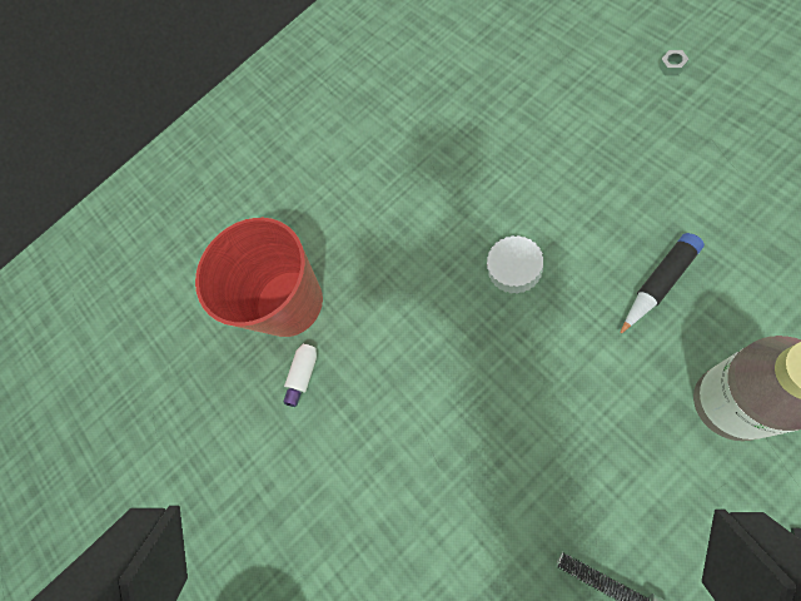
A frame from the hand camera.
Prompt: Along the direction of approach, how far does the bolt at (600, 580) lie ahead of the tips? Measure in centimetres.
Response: 19.5 cm

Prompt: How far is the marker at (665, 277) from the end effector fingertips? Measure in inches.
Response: 13.9 in

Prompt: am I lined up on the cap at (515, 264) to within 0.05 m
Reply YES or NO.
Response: NO

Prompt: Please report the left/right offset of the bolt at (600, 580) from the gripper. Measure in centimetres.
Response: right: 12.1 cm

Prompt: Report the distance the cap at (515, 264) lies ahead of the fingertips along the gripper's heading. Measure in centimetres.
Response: 32.8 cm

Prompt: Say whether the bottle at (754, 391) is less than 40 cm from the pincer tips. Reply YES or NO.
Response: YES

